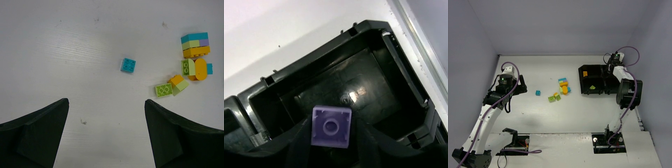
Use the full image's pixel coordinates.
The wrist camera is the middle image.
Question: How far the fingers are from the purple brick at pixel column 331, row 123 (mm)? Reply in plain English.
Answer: The purple brick at pixel column 331, row 123 sits 6 mm from the gripper's fingertips.

